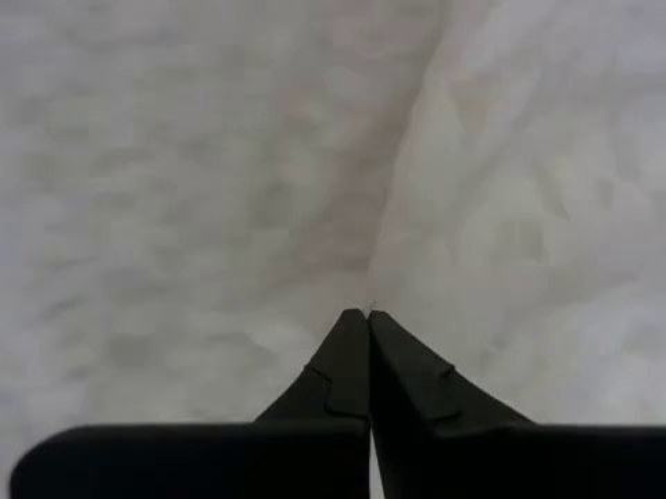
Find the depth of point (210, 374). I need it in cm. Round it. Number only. 17
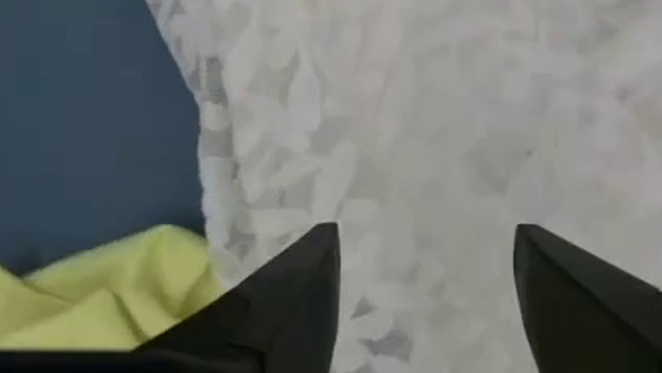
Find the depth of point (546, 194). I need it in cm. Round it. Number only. 19
